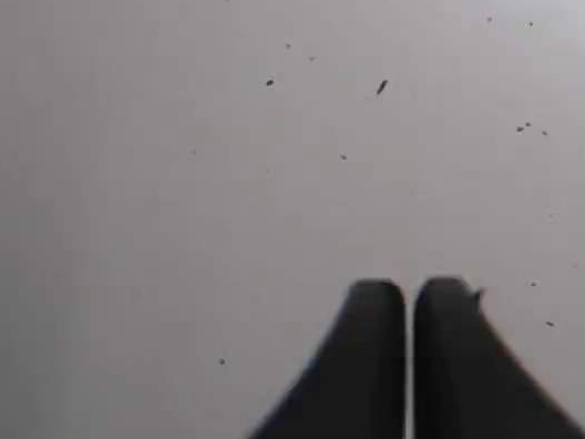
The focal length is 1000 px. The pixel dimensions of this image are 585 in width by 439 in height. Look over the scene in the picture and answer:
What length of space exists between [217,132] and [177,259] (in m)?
0.033

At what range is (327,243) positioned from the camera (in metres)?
0.251

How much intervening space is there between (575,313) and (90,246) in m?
0.121

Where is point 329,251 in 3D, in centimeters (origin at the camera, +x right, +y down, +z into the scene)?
(0.9, 0.8, 25.1)

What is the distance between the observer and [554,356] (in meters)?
0.249

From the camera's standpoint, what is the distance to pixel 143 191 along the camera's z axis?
252 mm

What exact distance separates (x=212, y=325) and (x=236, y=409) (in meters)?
0.021

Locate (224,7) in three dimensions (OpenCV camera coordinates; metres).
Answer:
(-0.018, -0.055, 0.259)

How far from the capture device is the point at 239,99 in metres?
0.256

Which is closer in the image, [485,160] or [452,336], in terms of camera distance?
[452,336]

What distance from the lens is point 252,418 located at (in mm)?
246

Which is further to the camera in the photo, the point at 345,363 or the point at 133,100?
the point at 133,100

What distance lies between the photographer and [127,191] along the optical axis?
25.2cm

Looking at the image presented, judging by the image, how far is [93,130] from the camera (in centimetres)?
25.4

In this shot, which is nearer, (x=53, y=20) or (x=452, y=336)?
(x=452, y=336)

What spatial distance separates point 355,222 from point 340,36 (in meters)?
0.049

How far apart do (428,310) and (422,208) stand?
14.7 centimetres

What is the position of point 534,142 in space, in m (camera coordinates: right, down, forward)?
(0.063, -0.020, 0.256)

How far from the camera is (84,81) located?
256mm

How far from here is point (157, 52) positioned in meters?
0.257

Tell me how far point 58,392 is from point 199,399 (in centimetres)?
3.2
